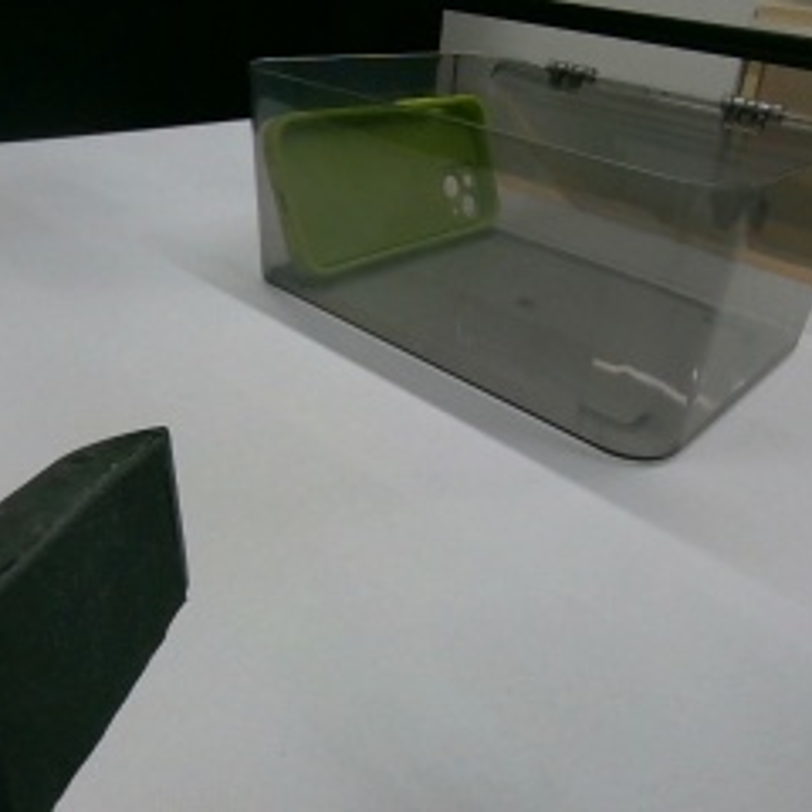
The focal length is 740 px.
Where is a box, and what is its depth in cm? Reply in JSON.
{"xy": [580, 228], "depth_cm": 23.2}
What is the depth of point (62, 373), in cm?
27.2
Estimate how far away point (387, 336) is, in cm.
31.2
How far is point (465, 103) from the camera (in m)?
0.419
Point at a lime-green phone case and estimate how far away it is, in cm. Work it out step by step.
Pixel: (380, 167)
Opposite edges: (368, 106), (394, 256)
Apparent size = √((394 − 368)² + (256 − 106)²) = 152 px
Physical size ≈ 5.6 cm
Distance = focal length × physical size ÷ apparent size = 740 × 5.6 ÷ 152 = 27.3 cm
